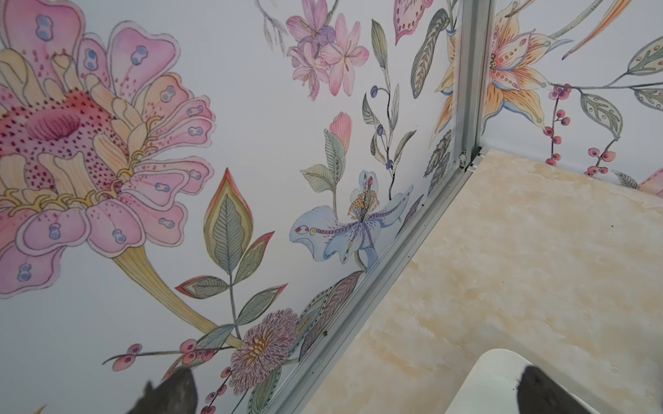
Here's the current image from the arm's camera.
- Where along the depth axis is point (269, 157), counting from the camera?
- 277 mm
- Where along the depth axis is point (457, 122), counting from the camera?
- 541 mm
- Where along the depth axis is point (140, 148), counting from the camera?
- 204 mm
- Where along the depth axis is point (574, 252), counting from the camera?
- 376 mm
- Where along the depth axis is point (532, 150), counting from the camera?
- 512 mm
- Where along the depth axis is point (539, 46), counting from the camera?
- 419 mm
